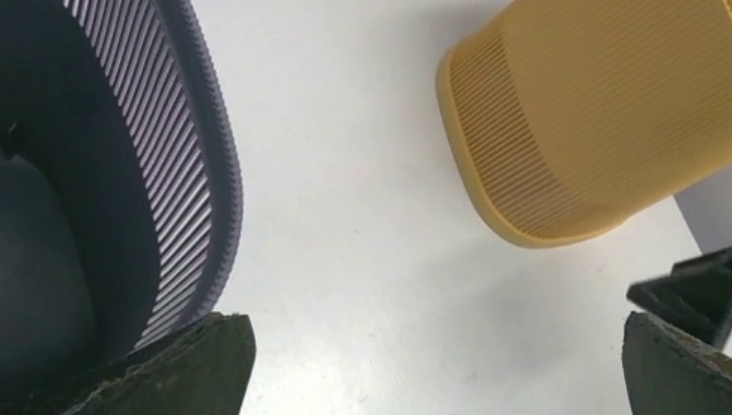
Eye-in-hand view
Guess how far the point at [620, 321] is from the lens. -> Roughly 690 mm
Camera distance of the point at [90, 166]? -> Roughly 400 mm
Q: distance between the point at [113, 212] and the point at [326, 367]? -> Roughly 226 mm
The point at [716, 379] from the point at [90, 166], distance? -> Roughly 376 mm
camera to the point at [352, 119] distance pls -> Roughly 635 mm
